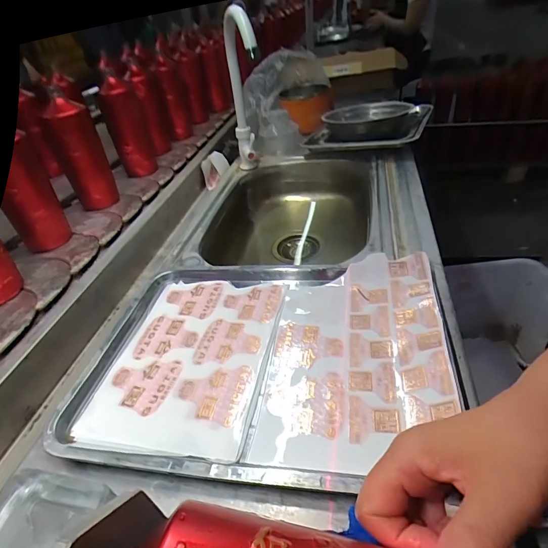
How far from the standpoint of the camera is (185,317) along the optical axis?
19.02 inches

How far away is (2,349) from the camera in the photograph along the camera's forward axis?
446 millimetres

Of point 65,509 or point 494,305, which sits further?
point 494,305

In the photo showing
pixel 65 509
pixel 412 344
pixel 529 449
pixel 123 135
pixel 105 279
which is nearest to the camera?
pixel 529 449

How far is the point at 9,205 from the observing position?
22.84 inches

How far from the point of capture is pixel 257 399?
0.373 m

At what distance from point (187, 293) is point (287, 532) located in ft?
1.208

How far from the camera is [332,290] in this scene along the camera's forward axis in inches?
18.84

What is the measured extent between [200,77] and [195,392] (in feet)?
3.130

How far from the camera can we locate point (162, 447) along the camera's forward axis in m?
0.340

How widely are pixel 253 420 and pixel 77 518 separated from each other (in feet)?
0.502

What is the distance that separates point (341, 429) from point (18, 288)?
1.629 ft

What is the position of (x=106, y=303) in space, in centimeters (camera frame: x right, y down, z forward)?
(-24.7, 4.3, 55.3)

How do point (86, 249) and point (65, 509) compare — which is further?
point (86, 249)

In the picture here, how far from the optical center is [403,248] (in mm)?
535

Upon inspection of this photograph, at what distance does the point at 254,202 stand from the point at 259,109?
25.0 centimetres

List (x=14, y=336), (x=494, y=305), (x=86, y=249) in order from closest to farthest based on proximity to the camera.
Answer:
1. (x=14, y=336)
2. (x=86, y=249)
3. (x=494, y=305)

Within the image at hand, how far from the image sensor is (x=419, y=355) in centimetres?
36.5

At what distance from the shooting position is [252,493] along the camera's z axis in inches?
11.84

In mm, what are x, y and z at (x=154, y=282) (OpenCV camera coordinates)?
(-169, 12, 528)

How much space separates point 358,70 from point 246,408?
1118 millimetres

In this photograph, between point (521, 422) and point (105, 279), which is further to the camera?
point (105, 279)

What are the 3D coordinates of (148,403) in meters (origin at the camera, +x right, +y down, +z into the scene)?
(-0.129, 0.133, 0.385)
